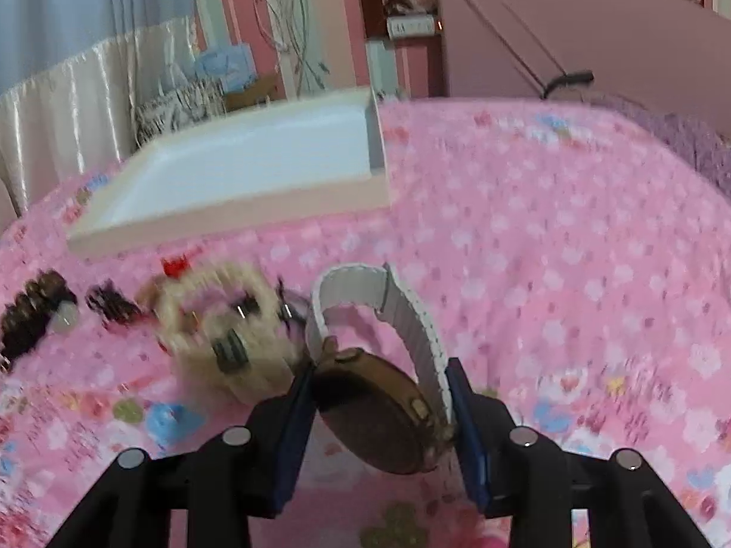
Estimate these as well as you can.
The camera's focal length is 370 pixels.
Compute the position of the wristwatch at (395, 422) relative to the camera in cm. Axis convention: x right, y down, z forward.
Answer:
[0.5, 4.0, 9.3]
